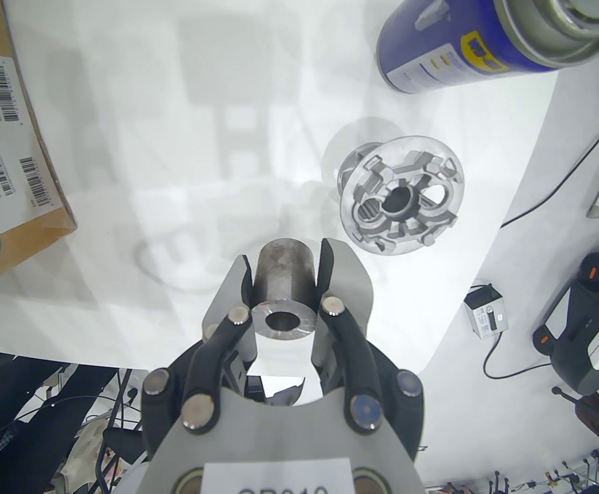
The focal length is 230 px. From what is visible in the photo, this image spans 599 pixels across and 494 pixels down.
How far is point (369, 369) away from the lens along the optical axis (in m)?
0.07

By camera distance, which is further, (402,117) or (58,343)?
(58,343)

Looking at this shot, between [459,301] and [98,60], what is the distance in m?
0.33

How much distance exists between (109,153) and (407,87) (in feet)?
0.63

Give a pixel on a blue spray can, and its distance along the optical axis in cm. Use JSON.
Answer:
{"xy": [469, 43], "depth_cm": 5.8}

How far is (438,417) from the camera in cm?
130.4

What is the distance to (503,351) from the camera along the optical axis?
102.7cm

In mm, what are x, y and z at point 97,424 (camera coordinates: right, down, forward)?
(-974, 888, 1084)

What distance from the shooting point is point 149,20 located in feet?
0.37

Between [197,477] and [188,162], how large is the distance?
159 millimetres

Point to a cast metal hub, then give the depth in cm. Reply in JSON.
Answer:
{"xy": [402, 206], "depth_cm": 11.3}

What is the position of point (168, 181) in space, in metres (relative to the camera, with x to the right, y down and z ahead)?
(-0.087, -0.047, 0.160)

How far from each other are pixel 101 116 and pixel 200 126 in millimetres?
65

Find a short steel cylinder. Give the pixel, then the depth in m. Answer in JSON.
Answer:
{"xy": [283, 285], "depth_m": 0.106}

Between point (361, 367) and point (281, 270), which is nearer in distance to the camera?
point (361, 367)

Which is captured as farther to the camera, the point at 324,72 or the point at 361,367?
the point at 324,72

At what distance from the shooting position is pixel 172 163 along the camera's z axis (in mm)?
154

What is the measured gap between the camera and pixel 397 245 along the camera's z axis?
112mm

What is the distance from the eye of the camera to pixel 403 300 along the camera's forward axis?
20.7 cm

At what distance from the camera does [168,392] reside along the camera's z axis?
0.219ft
